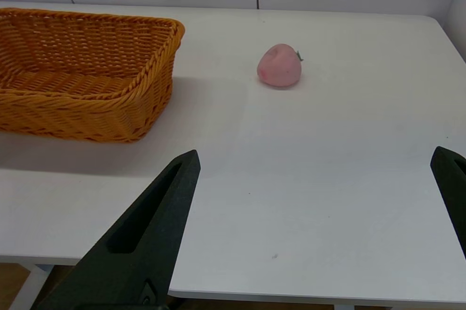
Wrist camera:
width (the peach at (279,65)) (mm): 59
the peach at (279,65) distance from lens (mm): 394
